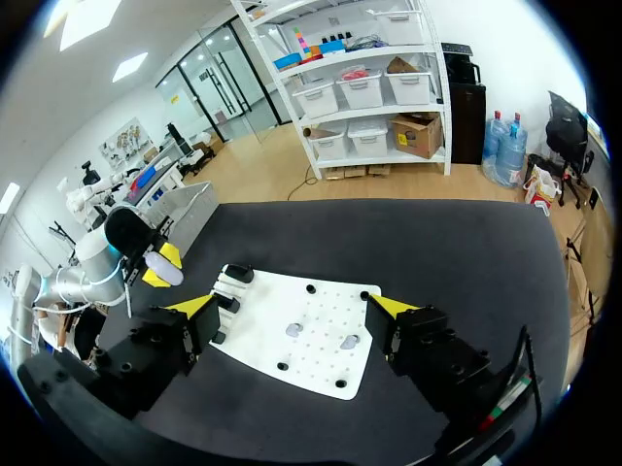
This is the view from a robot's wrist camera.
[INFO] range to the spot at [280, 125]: 344 centimetres
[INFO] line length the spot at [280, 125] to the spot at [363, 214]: 361 centimetres
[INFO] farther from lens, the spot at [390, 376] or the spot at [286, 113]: the spot at [286, 113]
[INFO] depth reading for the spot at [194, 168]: 345 centimetres
